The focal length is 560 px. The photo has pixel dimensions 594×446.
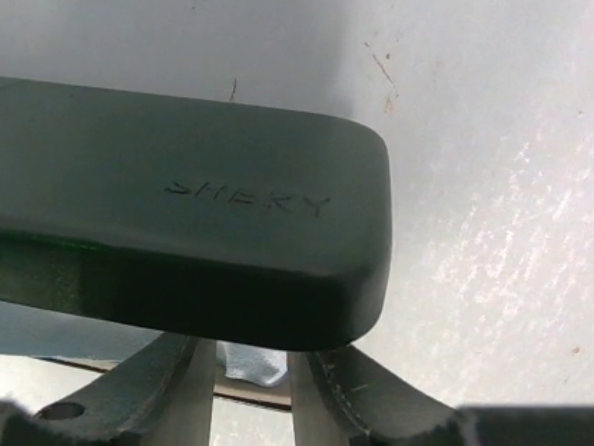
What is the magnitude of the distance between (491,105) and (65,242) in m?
0.108

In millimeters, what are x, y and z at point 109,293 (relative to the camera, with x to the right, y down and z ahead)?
(-27, 10, 78)

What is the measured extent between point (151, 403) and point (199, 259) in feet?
0.073

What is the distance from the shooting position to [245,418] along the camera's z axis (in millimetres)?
176

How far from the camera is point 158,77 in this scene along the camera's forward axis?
14.8 centimetres

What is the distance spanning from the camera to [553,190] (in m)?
0.146

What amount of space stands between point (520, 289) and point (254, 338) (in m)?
0.100

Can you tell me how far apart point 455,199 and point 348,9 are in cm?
5.5

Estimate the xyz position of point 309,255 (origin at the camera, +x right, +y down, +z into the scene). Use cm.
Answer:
(0.2, 0.5, 7.9)

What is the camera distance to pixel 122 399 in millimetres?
79

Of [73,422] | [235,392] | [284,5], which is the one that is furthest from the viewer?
[235,392]

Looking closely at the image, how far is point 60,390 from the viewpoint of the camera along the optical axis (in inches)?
7.17

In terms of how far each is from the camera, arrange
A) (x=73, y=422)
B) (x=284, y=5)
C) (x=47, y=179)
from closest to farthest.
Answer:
1. (x=73, y=422)
2. (x=47, y=179)
3. (x=284, y=5)

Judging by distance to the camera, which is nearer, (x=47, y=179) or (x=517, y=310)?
(x=47, y=179)

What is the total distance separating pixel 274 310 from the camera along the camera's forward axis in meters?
0.077

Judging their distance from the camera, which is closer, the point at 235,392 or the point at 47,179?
the point at 47,179

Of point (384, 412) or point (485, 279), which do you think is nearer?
point (384, 412)

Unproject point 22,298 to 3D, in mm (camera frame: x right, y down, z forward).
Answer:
(-41, 11, 80)

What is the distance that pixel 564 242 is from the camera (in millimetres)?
149

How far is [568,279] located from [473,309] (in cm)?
2.5

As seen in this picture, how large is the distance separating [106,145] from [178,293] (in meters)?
0.042

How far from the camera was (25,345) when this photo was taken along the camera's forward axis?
173 mm

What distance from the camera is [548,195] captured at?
14.6 cm
